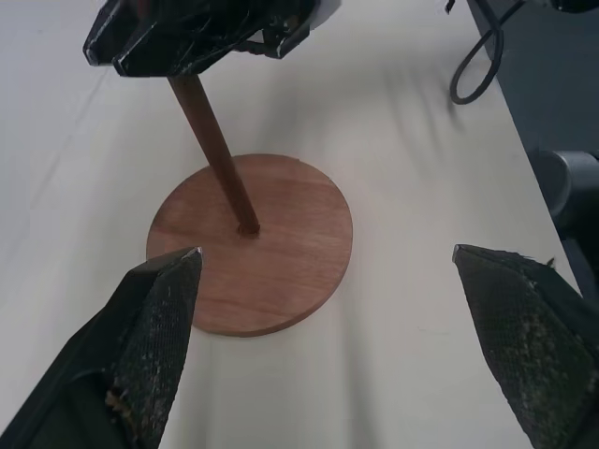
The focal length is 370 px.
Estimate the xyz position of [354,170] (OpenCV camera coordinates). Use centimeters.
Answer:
(4.2, -4.2, 28.2)

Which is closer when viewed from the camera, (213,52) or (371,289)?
(213,52)

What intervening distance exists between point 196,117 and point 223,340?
132 mm

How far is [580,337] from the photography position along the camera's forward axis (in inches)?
2.31

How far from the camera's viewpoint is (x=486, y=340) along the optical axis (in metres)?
0.086

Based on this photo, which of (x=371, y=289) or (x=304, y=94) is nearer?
(x=371, y=289)

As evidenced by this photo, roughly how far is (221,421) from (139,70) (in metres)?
0.176

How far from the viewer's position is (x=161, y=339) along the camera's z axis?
0.237ft

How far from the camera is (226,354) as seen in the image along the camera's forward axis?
216 millimetres

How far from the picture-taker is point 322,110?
32.0 cm

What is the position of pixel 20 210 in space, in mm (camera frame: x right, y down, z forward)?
(-222, -12, 290)

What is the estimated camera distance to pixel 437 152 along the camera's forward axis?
11.28 inches

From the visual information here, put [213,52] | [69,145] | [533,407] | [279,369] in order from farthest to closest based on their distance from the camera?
[69,145] → [279,369] → [213,52] → [533,407]

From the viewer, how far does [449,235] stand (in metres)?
0.246

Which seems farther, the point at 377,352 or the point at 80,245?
the point at 80,245

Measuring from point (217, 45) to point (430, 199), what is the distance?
190 mm

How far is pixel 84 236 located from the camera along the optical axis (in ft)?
0.888

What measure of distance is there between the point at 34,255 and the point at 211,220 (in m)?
0.135

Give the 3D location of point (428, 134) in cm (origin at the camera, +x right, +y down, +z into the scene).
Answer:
(10.4, -7.4, 29.7)

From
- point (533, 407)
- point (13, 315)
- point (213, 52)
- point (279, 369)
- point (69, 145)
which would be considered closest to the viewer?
point (533, 407)

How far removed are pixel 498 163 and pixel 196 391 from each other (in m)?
0.261

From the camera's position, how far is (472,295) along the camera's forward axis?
0.306ft

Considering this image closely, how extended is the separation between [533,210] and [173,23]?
25.1cm
